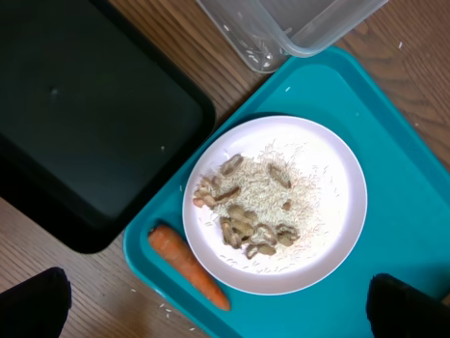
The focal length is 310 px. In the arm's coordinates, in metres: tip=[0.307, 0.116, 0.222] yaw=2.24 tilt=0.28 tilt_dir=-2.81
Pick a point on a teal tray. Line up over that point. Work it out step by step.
Teal tray: at (429, 235)
Where the gripper would land: (197, 167)
Gap right in the image ≈ 0.263 m
Gap up in the image ≈ -0.082 m
Image right, in the arm's axes = (cos(yaw), sin(yaw)) = (cos(2.24), sin(2.24)) = (-0.620, 0.784)
Image up, in the arm's axes = (-sin(yaw), cos(yaw)) = (-0.784, -0.620)
Move = gap right × image right + gap up × image up = 0.263 × (-0.620, 0.784) + (-0.082) × (-0.784, -0.620) = (-0.099, 0.257) m
Goal = tip + move = (0.307, 0.116) + (-0.099, 0.257) = (0.208, 0.373) m
Length of the move = √((-0.099)² + 0.257²) = 0.275 m
Lined up to begin with (within 0.02 m)? 0.275 ≥ 0.02, so no
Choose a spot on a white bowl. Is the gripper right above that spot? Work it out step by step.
White bowl: at (303, 139)
Where the gripper would land: (197, 167)
Gap right in the image ≈ 0.106 m
Gap up in the image ≈ 0.027 m
Image right, in the arm's axes = (cos(yaw), sin(yaw)) = (cos(2.24), sin(2.24)) = (-0.620, 0.784)
Image up, in the arm's axes = (-sin(yaw), cos(yaw)) = (-0.784, -0.620)
Move = gap right × image right + gap up × image up = 0.106 × (-0.620, 0.784) + 0.027 × (-0.784, -0.620) = (-0.087, 0.066) m
Goal = tip + move = (0.307, 0.116) + (-0.087, 0.066) = (0.220, 0.182) m
Length of the move = √((-0.087)² + 0.066²) = 0.109 m
Lined up (within 0.02 m)? 0.109 ≥ 0.02, so no
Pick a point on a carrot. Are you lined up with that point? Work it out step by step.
Carrot: at (168, 244)
Where the gripper would land: (197, 167)
Gap right in the image ≈ -0.029 m
Gap up in the image ≈ -0.074 m
Image right, in the arm's axes = (cos(yaw), sin(yaw)) = (cos(2.24), sin(2.24)) = (-0.620, 0.784)
Image up, in the arm's axes = (-sin(yaw), cos(yaw)) = (-0.784, -0.620)
Move = gap right × image right + gap up × image up = -0.029 × (-0.620, 0.784) + (-0.074) × (-0.784, -0.620) = (0.076, 0.023) m
Goal = tip + move = (0.307, 0.116) + (0.076, 0.023) = (0.383, 0.139) m
Length of the move = √(0.076² + 0.023²) = 0.079 m
Lined up (within 0.02 m)? 0.079 ≥ 0.02, so no
